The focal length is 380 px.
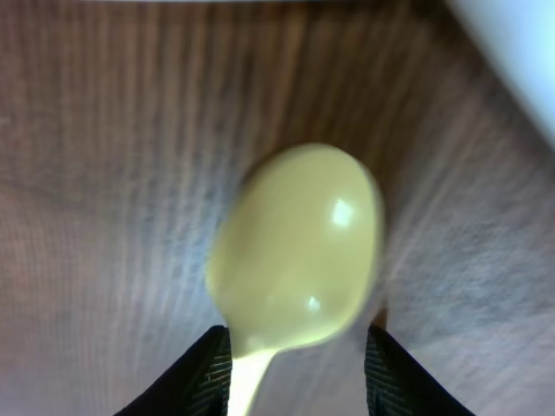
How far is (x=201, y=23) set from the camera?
6.5 centimetres

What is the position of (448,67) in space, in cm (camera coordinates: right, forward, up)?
(2.8, 6.0, 2.3)

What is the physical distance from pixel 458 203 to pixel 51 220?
0.096 meters

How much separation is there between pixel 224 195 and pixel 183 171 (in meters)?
0.010

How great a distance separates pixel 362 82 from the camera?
6.4 cm

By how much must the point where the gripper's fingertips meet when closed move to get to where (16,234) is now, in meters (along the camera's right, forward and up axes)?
(-0.074, 0.007, 0.028)

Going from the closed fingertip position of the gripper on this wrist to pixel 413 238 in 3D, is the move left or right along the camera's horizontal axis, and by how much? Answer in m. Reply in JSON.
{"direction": "right", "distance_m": 0.024}

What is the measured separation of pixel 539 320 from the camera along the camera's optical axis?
0.082m

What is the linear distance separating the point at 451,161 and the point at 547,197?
20 millimetres

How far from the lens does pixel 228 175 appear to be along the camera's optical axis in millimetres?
79

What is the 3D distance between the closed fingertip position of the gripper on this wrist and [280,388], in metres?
0.028

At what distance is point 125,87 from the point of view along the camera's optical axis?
7.4cm

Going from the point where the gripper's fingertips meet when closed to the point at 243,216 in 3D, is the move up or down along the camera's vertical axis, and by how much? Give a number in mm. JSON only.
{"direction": "up", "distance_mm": 33}

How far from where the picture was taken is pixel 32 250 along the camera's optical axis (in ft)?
0.340

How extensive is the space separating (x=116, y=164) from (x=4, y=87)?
26 mm

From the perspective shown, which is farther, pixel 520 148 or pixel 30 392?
pixel 30 392

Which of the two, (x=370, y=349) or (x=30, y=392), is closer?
(x=370, y=349)

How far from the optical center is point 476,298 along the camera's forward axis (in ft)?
0.270

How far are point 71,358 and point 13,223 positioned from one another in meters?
0.054

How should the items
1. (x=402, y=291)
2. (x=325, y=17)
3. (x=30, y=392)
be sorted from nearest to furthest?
(x=325, y=17) < (x=402, y=291) < (x=30, y=392)

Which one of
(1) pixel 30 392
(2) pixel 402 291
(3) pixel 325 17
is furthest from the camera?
(1) pixel 30 392

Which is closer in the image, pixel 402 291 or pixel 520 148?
pixel 520 148

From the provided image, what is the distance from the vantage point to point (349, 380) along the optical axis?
106mm

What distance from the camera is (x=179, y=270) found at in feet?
0.317

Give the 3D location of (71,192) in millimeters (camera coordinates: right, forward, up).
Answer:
(-48, 91, 4)

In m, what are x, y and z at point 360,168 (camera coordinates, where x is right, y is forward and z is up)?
(0.016, 0.071, 0.008)

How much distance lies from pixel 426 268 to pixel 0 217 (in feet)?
0.349
